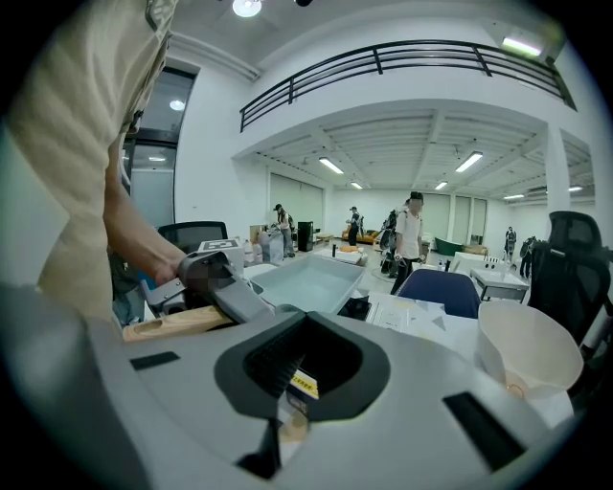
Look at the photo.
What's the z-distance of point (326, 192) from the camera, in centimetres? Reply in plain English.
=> The distance from the camera to point (326, 192) is 569.2 centimetres.
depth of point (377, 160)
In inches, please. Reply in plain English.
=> Point (377, 160) is at a depth of 130.3 inches.
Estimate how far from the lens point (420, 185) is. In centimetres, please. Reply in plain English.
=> Relative to the camera, point (420, 185) sits at a depth of 438.7 centimetres.
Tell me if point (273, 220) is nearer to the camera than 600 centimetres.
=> Yes
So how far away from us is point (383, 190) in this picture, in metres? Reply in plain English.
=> The depth of point (383, 190) is 4.972 metres.
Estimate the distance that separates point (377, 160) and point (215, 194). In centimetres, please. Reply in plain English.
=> distance from point (377, 160) to point (215, 194) is roughly 403.7 centimetres
